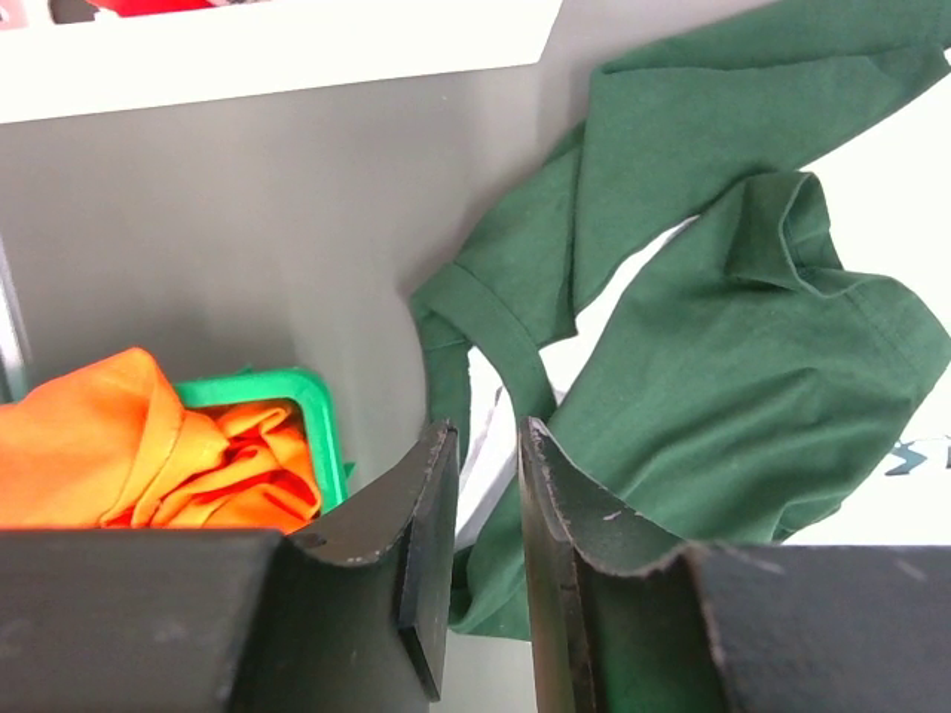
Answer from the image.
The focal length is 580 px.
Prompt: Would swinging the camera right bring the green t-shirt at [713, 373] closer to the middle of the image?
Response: yes

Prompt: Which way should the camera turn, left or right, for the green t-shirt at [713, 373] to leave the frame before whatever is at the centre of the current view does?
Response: left

